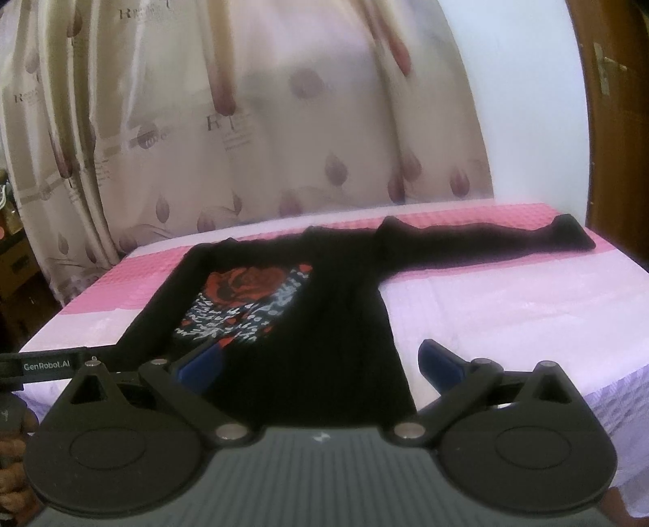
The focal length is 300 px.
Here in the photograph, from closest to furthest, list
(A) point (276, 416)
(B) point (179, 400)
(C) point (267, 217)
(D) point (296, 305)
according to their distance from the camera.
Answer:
(B) point (179, 400) < (A) point (276, 416) < (D) point (296, 305) < (C) point (267, 217)

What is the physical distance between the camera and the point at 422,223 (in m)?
0.602

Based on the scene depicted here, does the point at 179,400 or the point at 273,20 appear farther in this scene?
the point at 273,20

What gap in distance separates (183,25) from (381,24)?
51.1 centimetres

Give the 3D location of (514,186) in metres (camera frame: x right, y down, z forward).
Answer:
(0.516, -0.219, 0.667)

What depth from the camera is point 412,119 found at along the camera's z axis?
0.599 m

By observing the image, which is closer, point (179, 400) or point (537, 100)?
point (179, 400)

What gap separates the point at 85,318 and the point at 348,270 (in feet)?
1.649

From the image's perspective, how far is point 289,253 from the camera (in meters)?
0.546

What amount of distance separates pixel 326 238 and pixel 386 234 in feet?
0.398

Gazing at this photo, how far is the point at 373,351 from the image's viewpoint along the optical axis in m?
0.303

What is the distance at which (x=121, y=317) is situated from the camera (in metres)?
0.429

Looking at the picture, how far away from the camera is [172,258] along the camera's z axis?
2.143 ft

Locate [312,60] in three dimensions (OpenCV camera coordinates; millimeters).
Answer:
(-19, -489, 588)

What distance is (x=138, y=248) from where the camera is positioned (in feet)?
2.642

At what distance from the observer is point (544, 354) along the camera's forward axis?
232 millimetres

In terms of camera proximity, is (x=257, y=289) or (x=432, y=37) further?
(x=432, y=37)

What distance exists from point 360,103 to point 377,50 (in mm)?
142

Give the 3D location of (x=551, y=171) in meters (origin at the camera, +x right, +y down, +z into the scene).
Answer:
(0.642, -0.271, 0.630)

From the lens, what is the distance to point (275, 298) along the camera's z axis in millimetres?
419

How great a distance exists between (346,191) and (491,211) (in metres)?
0.357

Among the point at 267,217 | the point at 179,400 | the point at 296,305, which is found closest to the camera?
the point at 179,400

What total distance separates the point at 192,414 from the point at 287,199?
0.733 metres
